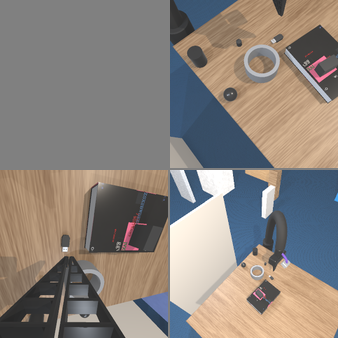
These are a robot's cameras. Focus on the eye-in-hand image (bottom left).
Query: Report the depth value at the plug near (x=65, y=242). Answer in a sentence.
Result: I'd estimate 0.209 m.
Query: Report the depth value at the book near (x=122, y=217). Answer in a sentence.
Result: I'd estimate 0.201 m.
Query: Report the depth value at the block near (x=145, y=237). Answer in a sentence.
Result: I'd estimate 0.195 m.
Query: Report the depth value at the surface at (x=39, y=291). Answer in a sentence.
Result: I'd estimate 0.072 m.
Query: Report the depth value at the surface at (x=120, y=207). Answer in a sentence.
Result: I'd estimate 0.192 m.
